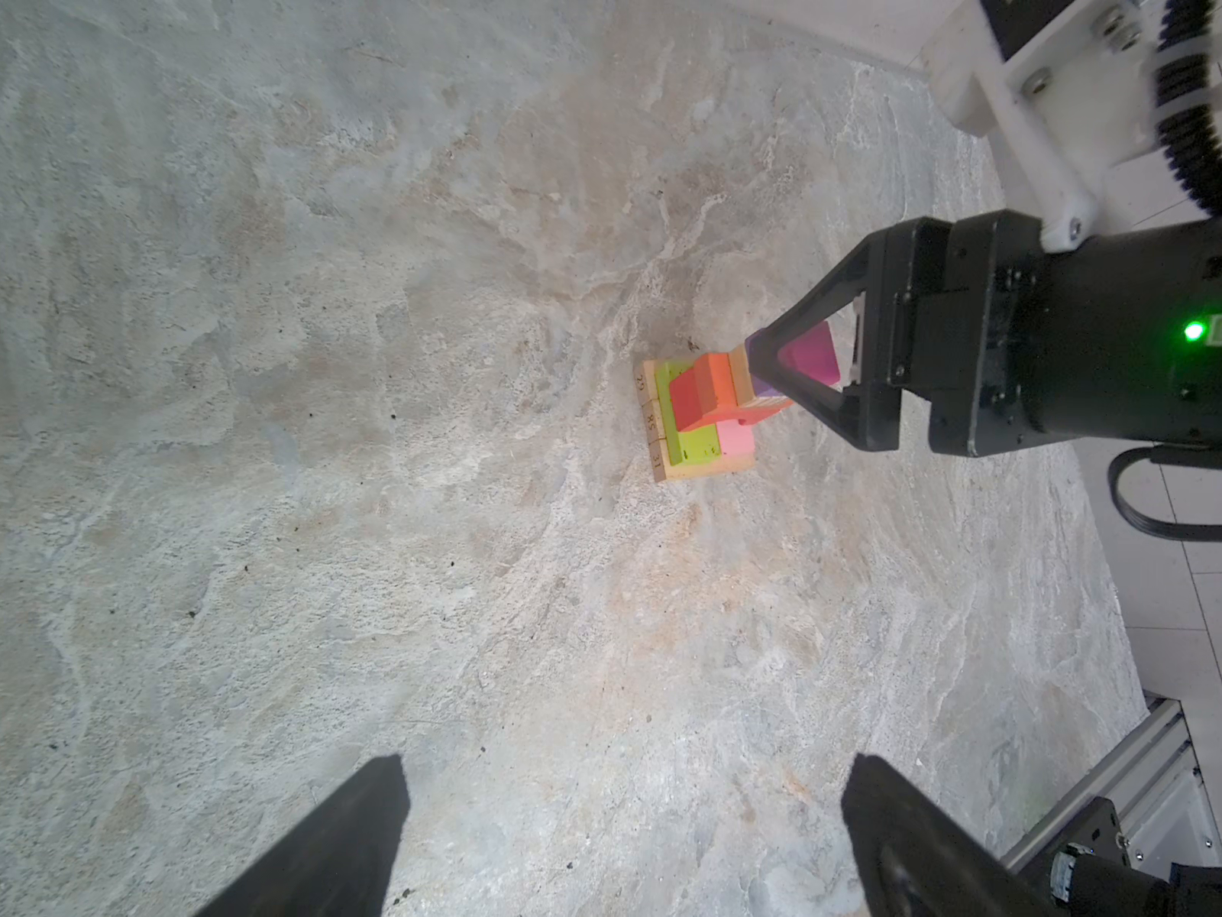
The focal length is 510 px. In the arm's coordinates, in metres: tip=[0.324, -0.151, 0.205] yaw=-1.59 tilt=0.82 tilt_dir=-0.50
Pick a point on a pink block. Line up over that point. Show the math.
Pink block: pixel (735, 437)
Where the gripper would land: (451, 682)
Error right in the picture ≈ 0.163 m
Error up in the picture ≈ 0.137 m
Picture right, in the arm's axes = (cos(yaw), sin(yaw)) = (cos(-1.59), sin(-1.59)) = (-0.019, -1.000)
Picture up, in the arm's axes = (-sin(yaw), cos(yaw)) = (1.000, -0.019)
Move = error right × picture right + error up × picture up = 0.163 × (-0.019, -1.000) + 0.137 × (1.000, -0.019) = (0.134, -0.166) m
Target = tip + move = (0.324, -0.151) + (0.134, -0.166) = (0.458, -0.317) m
Length of the move = √(0.134² + (-0.166)²) = 0.213 m
Lined up to begin with (within 0.02 m)? 0.213 ≥ 0.02, so no
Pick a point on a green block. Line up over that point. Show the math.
Green block: pixel (689, 447)
Where the gripper would land: (451, 682)
Error right in the picture ≈ 0.131 m
Error up in the picture ≈ 0.128 m
Picture right, in the arm's axes = (cos(yaw), sin(yaw)) = (cos(-1.59), sin(-1.59)) = (-0.019, -1.000)
Picture up, in the arm's axes = (-sin(yaw), cos(yaw)) = (1.000, -0.019)
Move = error right × picture right + error up × picture up = 0.131 × (-0.019, -1.000) + 0.128 × (1.000, -0.019) = (0.126, -0.133) m
Target = tip + move = (0.324, -0.151) + (0.126, -0.133) = (0.450, -0.284) m
Length of the move = √(0.126² + (-0.133)²) = 0.183 m
Lined up to begin with (within 0.02 m)? 0.183 ≥ 0.02, so no
